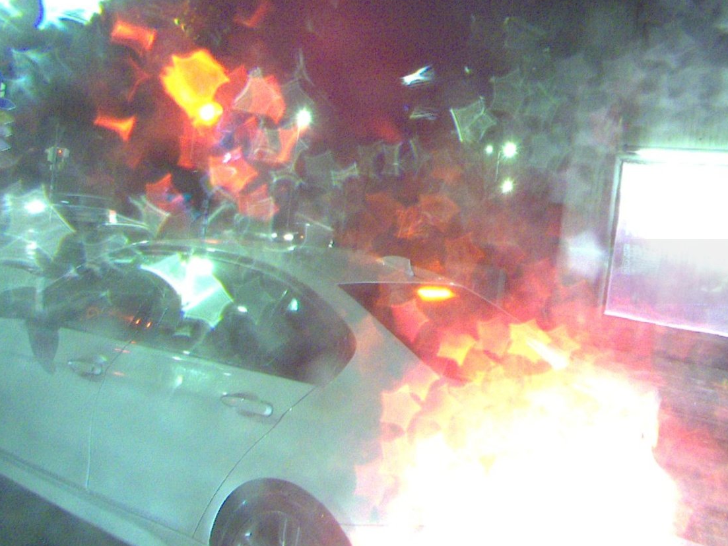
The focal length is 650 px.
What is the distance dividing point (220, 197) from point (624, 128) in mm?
7517

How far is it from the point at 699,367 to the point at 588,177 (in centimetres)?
346

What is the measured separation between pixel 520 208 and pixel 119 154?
32701 mm

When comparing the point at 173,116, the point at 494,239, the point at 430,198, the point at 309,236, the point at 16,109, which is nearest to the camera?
the point at 494,239

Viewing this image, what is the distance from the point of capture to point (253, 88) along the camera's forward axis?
63.6m

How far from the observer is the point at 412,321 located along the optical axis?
2862mm

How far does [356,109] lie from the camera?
95.5 ft

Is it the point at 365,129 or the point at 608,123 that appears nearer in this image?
the point at 608,123

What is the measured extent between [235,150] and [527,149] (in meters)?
26.2

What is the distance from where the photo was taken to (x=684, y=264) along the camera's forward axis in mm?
9845

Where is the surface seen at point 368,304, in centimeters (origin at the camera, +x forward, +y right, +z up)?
(261, 2, -12)

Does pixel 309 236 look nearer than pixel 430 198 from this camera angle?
Yes

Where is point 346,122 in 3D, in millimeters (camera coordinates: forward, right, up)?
(29504, -768, 6586)

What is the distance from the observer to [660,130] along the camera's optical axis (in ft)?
33.5

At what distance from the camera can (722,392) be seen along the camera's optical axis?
26.1 ft

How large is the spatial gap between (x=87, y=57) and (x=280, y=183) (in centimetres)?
2140

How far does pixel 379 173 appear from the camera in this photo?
29.1 metres

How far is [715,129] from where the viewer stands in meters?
9.74

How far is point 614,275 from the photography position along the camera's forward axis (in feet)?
34.4

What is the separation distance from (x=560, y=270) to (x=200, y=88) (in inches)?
2349

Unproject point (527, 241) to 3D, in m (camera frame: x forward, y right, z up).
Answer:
(15.19, 3.89, 0.71)

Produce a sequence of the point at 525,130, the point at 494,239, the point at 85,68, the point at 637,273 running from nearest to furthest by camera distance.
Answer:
the point at 637,273
the point at 494,239
the point at 525,130
the point at 85,68
